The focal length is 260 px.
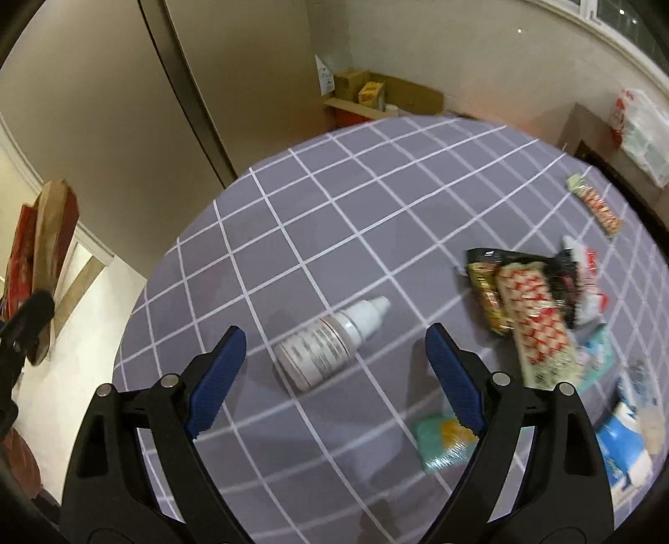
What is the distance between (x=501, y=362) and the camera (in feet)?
0.331

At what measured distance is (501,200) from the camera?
151mm

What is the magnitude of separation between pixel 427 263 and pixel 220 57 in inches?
28.33

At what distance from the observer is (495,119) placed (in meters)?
0.758

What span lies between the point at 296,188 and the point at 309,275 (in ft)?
0.223

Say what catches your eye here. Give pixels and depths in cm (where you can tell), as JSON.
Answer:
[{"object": "grey checked table", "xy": [335, 188], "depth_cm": 16.8}, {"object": "blue pack", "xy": [623, 452]}, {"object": "small white bottle", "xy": [330, 343], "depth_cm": 10.5}]

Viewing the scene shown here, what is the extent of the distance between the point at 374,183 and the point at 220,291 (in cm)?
11.9

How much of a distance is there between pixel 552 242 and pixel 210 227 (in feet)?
0.777

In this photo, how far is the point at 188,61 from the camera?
417 millimetres

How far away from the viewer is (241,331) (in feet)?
0.339

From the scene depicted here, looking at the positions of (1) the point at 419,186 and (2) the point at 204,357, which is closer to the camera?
(2) the point at 204,357

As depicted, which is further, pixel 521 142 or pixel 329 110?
pixel 329 110

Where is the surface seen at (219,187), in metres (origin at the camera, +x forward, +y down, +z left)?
(0.753, -0.227, 0.374)

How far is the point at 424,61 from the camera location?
0.776m

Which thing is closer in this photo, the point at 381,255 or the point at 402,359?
the point at 402,359

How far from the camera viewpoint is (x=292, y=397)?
0.105m

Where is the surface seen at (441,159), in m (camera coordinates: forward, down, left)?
(0.175, -0.075, -0.081)

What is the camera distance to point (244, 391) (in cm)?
10.7
